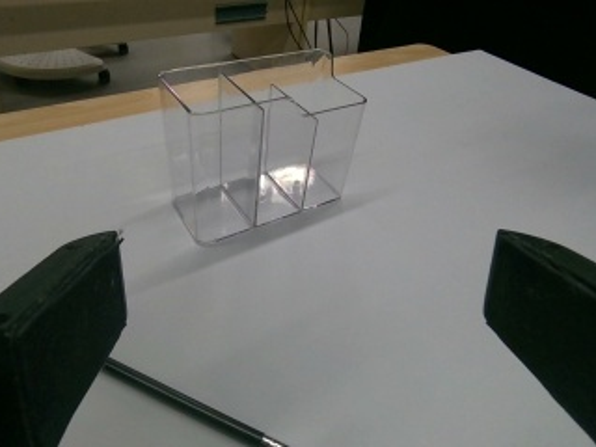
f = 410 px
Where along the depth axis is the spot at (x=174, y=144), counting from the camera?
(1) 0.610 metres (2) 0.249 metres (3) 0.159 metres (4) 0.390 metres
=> (2) 0.249 metres
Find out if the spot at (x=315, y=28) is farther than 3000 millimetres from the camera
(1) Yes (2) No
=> (2) No
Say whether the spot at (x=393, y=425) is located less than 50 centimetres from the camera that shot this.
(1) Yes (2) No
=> (1) Yes
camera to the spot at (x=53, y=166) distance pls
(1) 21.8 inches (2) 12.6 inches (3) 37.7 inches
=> (2) 12.6 inches
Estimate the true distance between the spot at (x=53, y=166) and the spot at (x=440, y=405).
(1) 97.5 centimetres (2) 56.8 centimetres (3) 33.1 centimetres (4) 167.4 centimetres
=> (3) 33.1 centimetres
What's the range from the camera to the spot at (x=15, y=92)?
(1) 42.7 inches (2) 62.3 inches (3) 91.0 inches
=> (2) 62.3 inches
